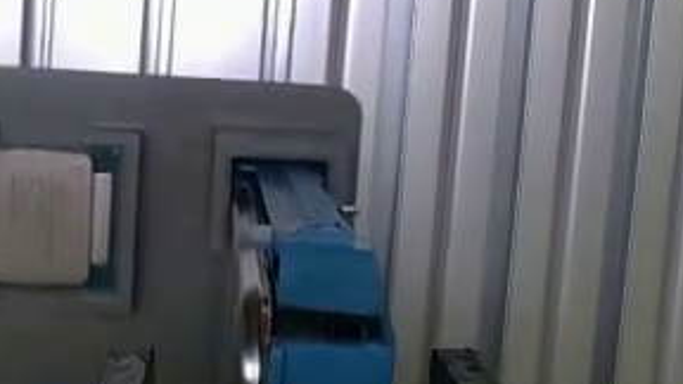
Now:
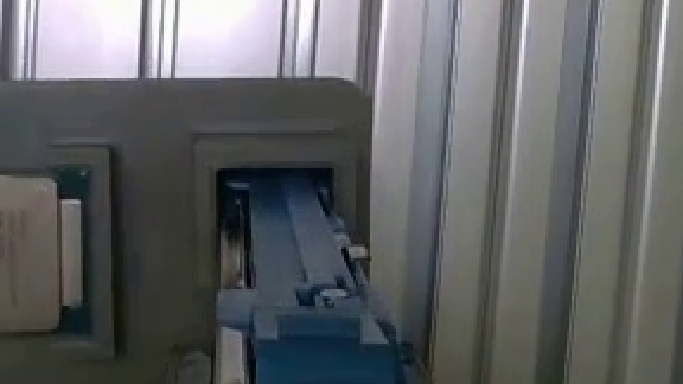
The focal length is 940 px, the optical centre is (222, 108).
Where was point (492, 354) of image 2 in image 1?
[441, 312]
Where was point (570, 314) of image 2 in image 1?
[509, 278]
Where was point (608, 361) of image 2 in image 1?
[542, 320]
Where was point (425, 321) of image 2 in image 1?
[384, 282]
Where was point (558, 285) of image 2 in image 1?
[500, 253]
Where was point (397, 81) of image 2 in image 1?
[362, 75]
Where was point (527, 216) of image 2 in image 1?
[473, 193]
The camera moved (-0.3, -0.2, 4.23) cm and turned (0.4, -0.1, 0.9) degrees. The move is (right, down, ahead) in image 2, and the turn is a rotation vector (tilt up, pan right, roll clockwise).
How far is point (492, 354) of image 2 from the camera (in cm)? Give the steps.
Same point in image 1: (441, 312)
Lens distortion: small
Without the rotation = (441, 312) rotated by (-0.4, 0.1, -0.9) degrees = (446, 315)
Parallax in x = 446 - 492 = -46 px
Pixels from centre = 446 - 222 = 224 px
Depth = (focal length · move right - pixels from centre · move ahead) / parallax = (940 · (-0.3) - 224 · 4.23) / (-46) = (-282 - 947.52) / (-46) = -1229.52 / (-46) = 26.7 cm
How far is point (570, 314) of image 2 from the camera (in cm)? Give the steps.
Same point in image 1: (509, 278)
Lens distortion: small
Without the rotation = (509, 278) rotated by (-0.4, 0.1, -0.9) degrees = (514, 280)
Parallax in x = 514 - 570 = -56 px
Pixels from centre = 514 - 222 = 292 px
Depth = (focal length · move right - pixels from centre · move ahead) / parallax = (940 · (-0.3) - 292 · 4.23) / (-56) = (-282 - 1235.16) / (-56) = -1517.16 / (-56) = 27.1 cm
